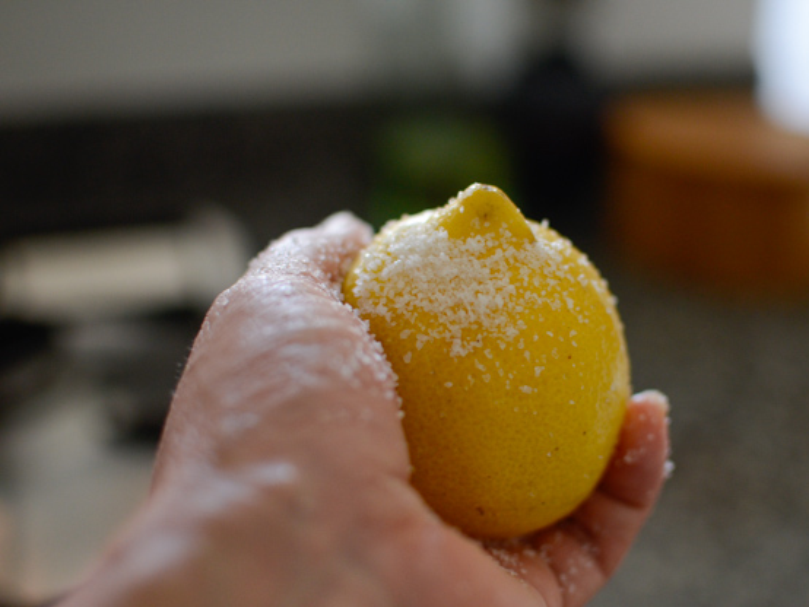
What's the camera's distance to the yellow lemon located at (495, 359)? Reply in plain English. 24.5 cm.
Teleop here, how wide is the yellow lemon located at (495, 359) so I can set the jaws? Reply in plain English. That'd be about 5.2 cm.
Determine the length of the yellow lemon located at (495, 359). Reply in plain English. 7.6 cm or so.
